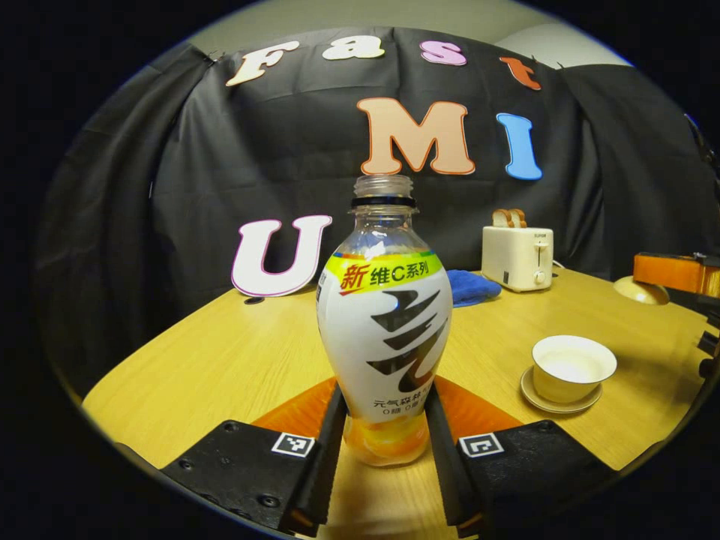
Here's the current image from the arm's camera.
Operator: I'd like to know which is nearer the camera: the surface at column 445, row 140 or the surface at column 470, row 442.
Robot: Should be the surface at column 470, row 442.
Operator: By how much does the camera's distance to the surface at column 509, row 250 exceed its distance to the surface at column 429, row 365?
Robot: About 0.397 m.
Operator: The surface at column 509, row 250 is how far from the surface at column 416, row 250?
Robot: That's roughly 0.521 m.
